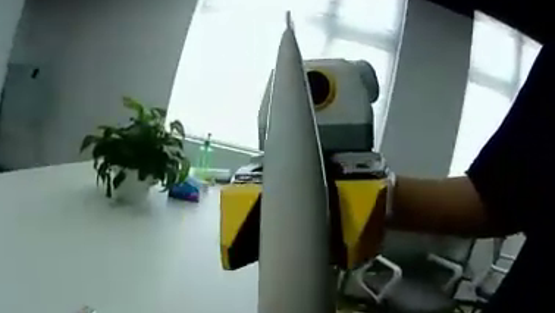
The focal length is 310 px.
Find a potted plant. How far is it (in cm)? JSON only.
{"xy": [137, 156], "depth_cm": 92.5}
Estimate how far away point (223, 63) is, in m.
2.43
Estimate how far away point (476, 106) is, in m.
2.32
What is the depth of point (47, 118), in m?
2.50
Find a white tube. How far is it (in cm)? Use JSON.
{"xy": [297, 274], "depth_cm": 9.0}
